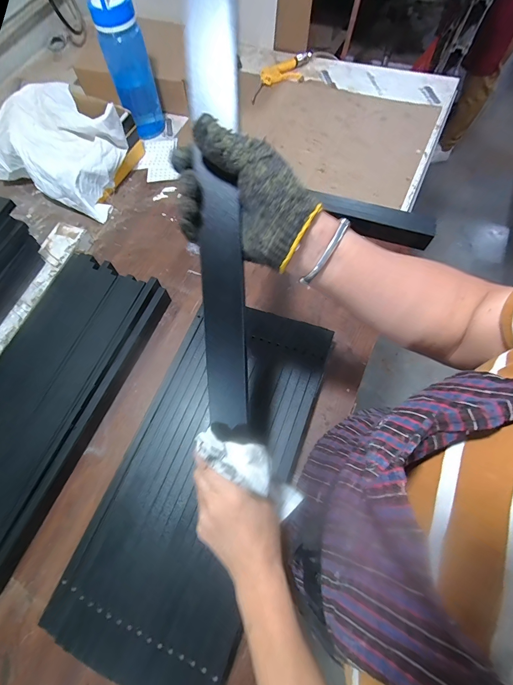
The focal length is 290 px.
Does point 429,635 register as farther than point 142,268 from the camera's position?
No

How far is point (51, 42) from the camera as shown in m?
1.048

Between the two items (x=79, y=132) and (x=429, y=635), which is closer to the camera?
(x=429, y=635)

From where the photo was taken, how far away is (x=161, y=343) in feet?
1.862

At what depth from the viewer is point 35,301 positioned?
55.8 cm

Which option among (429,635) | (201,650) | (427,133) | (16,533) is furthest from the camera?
(427,133)

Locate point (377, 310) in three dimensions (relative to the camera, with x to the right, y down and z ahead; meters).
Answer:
(0.114, -0.028, 0.305)

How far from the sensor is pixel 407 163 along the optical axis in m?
0.817

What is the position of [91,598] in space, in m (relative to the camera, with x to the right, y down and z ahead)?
(-0.228, 0.352, 0.357)

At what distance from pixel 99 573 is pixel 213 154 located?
531 mm

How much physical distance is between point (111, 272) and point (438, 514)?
0.625 m

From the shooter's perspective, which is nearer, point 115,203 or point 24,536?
point 24,536

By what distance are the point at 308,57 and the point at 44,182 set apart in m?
0.917

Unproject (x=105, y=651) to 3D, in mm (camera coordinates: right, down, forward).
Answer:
(-194, 393, 327)

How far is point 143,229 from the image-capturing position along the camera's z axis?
696 millimetres

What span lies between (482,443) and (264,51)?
52.07 inches

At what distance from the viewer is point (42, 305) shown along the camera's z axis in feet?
1.801

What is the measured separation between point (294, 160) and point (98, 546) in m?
0.943

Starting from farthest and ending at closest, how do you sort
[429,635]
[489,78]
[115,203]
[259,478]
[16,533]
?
[489,78] → [115,203] → [16,533] → [259,478] → [429,635]

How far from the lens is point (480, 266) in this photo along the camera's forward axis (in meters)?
1.798

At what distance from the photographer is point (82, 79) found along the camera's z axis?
35.39 inches

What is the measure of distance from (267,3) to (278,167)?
1149 mm

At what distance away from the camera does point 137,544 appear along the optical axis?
39.0cm
